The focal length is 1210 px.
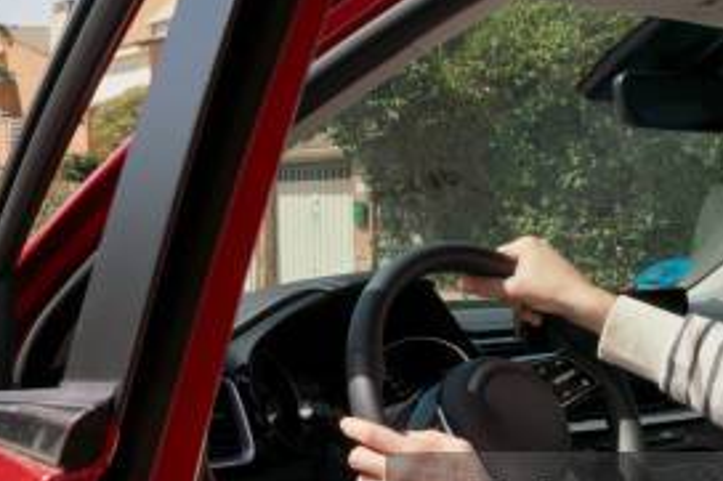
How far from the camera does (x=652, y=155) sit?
113 inches

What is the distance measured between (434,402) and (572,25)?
3.09ft

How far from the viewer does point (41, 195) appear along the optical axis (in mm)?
1345

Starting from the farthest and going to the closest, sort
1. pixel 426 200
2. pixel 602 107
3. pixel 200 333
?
pixel 602 107 > pixel 426 200 > pixel 200 333

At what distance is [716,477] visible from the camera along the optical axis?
82.2 inches

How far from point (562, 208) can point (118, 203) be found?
60.3 inches

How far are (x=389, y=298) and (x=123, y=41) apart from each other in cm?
58

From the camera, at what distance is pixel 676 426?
9.12 ft

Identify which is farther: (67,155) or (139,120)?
(67,155)

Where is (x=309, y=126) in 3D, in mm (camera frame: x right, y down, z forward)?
(-70, -151, 1637)

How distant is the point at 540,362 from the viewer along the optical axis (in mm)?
2246

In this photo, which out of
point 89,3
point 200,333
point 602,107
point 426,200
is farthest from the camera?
point 602,107

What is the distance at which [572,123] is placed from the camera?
8.52 ft

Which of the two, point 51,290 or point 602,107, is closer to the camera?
point 51,290

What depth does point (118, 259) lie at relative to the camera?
1.09m

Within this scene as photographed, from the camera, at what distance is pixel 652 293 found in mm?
2549

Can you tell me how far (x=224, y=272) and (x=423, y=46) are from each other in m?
0.69

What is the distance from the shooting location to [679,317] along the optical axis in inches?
63.3

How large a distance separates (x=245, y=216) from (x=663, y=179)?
2.12 m

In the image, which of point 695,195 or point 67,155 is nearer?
point 67,155

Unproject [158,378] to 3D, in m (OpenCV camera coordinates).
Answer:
(-0.17, 0.12, 1.02)

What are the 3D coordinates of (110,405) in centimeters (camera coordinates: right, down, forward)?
(-22, 14, 102)

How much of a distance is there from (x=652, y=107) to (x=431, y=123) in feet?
2.23
